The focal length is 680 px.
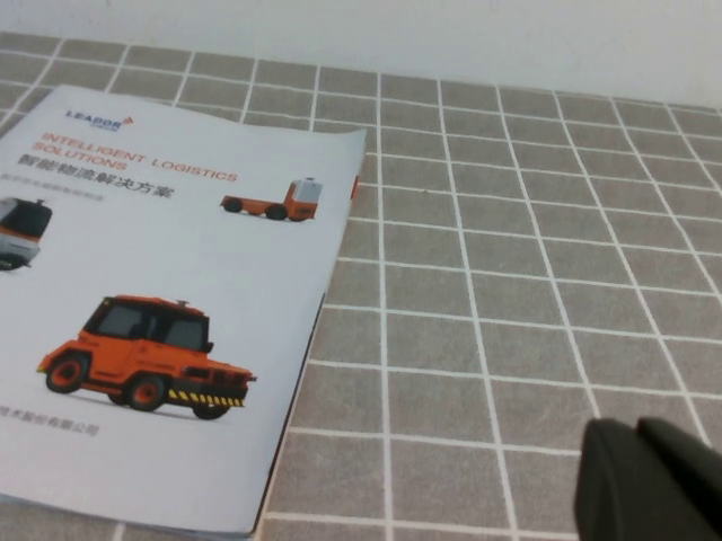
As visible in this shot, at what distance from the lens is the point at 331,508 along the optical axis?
0.886 ft

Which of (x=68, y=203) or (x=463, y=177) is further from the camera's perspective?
(x=463, y=177)

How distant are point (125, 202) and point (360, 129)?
18.3 centimetres

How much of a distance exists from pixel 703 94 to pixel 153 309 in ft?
1.665

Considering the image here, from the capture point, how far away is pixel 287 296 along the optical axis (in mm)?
353

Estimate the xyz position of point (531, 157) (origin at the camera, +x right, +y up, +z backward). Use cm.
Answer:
(12.6, 9.4, -50.1)

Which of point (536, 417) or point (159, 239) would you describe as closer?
point (536, 417)

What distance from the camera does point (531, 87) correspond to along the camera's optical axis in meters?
0.586

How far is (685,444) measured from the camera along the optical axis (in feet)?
0.338

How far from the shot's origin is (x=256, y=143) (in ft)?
1.518

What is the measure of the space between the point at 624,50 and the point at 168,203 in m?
0.394

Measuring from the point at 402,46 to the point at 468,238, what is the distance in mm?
218

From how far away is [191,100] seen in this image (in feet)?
1.615

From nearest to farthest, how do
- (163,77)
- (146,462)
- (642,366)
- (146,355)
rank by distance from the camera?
1. (146,462)
2. (146,355)
3. (642,366)
4. (163,77)

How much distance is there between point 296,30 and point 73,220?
10.21 inches

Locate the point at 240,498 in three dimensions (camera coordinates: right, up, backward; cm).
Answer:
(-4.6, -8.3, -26.7)

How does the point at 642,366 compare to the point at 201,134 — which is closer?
the point at 642,366

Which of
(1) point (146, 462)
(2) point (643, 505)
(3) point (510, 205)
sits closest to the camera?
(2) point (643, 505)

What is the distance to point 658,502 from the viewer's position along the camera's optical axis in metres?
0.087

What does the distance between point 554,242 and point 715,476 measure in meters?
0.343

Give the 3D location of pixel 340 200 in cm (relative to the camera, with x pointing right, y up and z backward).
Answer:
(-1.2, 5.3, -42.7)

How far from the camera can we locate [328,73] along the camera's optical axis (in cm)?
55.5

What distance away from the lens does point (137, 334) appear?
320 mm
